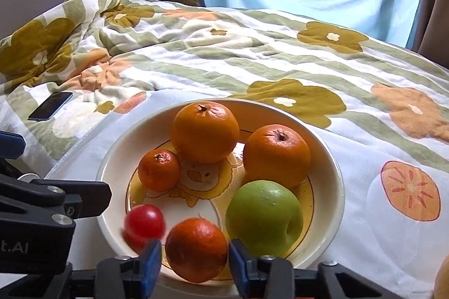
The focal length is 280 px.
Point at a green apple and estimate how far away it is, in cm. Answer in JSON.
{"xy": [264, 217], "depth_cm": 17.0}
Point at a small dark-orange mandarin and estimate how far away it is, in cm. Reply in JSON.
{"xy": [196, 249], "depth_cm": 13.2}
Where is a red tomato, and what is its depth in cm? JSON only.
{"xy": [145, 223], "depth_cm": 19.3}
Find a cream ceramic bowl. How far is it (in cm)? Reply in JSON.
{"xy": [332, 188], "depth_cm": 20.1}
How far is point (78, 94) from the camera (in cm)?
76.4
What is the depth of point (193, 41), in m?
0.888
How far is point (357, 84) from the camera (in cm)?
66.7
